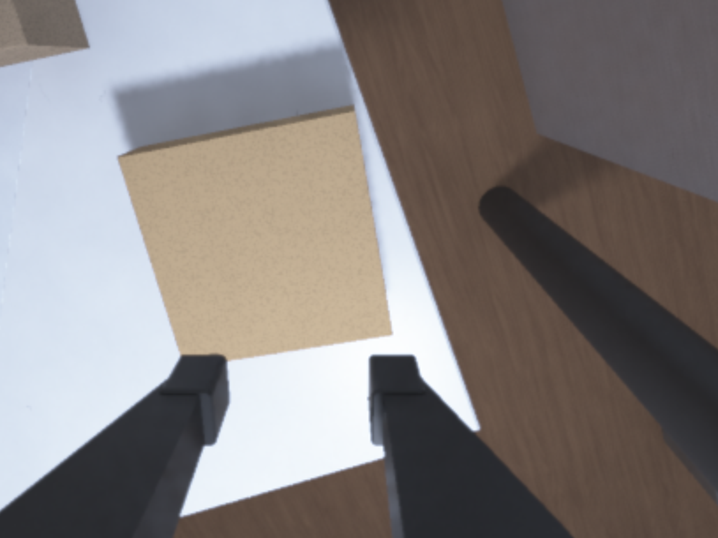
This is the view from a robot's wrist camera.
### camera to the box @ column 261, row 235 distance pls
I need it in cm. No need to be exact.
Approx. 31 centimeters

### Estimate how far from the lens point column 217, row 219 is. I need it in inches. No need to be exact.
Approx. 12 inches

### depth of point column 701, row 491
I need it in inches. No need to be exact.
Approx. 60 inches

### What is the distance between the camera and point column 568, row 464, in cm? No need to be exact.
Approx. 150 centimeters

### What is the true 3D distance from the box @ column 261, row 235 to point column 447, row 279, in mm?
Approx. 1026 millimeters

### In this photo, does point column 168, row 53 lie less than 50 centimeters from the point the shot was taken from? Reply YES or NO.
YES

